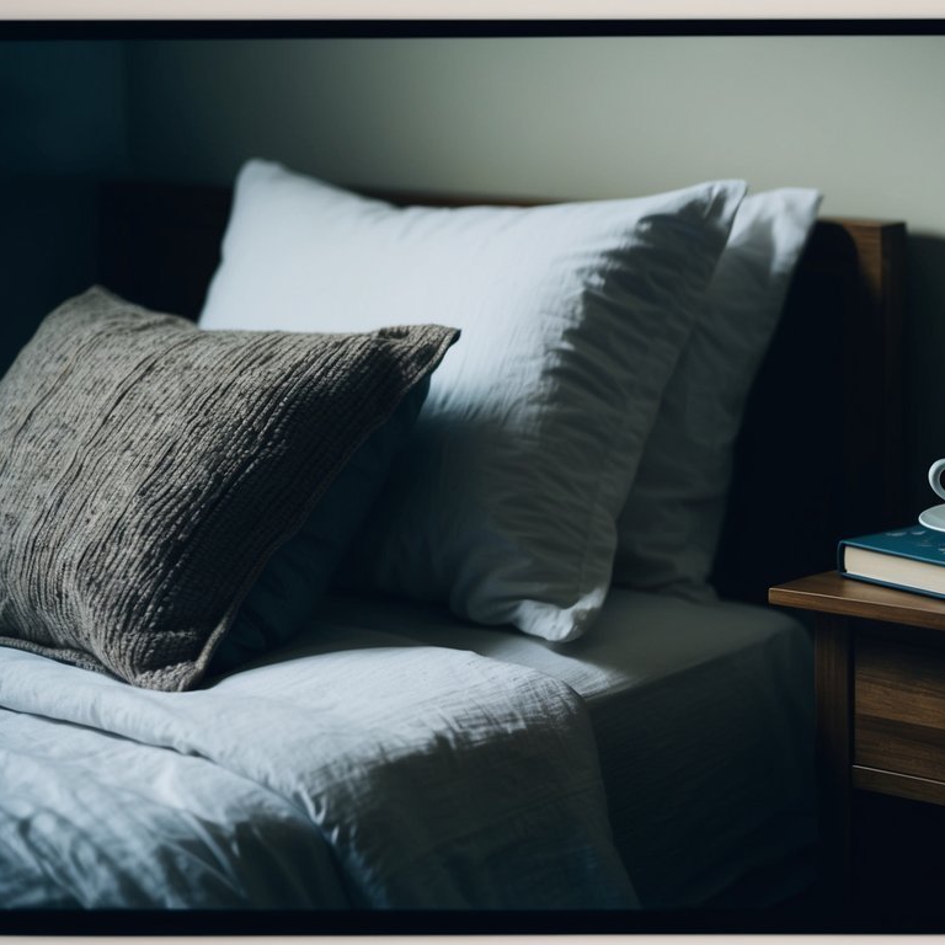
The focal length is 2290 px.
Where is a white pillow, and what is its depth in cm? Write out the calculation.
Position in the image: (505, 378)
Endpoints: (259, 161), (613, 555)
Size in the image = sqrt((613 - 259)^2 + (555 - 161)^2) = 530 px
Physical size ≈ 40.3 cm
Depth = focal length * physical size / size in the image = 2290 * 40.3 / 530 = 174.1 cm
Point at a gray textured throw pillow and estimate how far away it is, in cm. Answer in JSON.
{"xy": [148, 481], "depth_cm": 157.0}
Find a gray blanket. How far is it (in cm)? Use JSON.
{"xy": [267, 783], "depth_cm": 142.9}
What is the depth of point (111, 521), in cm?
156.4
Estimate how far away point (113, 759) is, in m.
1.461
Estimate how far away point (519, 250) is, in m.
1.777
